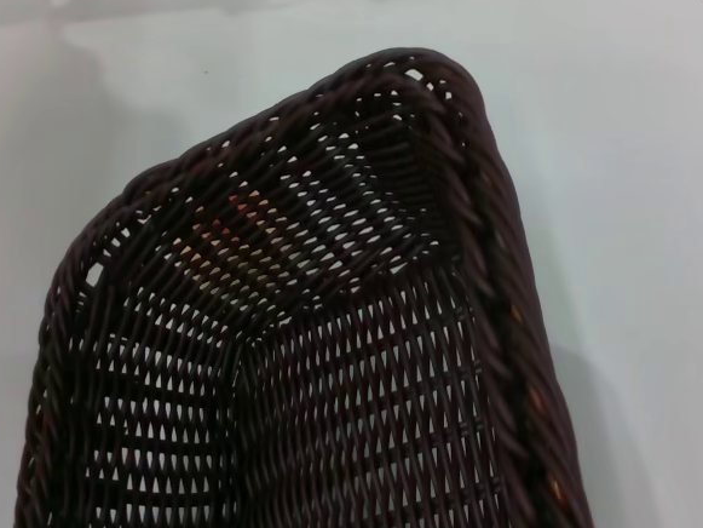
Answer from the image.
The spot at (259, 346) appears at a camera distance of 34 cm.
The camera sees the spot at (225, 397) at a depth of 33 cm.
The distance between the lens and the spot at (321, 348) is 33 cm.
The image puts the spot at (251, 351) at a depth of 34 cm.
